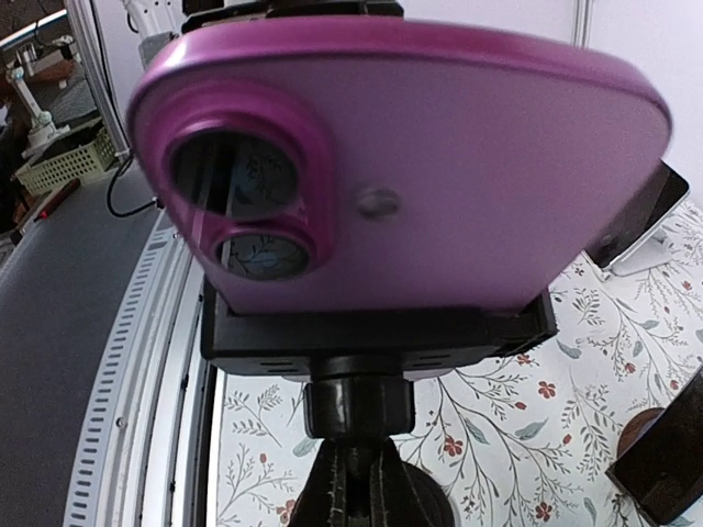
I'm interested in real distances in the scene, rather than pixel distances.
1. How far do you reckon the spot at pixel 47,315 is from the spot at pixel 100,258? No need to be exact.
12cm
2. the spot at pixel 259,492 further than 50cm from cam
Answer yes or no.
No
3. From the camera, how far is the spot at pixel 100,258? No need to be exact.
47cm
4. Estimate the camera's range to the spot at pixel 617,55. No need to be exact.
54cm
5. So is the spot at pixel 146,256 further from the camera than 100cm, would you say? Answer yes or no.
No
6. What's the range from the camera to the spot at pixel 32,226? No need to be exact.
59cm
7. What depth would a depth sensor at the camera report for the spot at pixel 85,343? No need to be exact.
36cm
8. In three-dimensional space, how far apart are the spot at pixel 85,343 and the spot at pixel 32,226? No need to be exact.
46cm
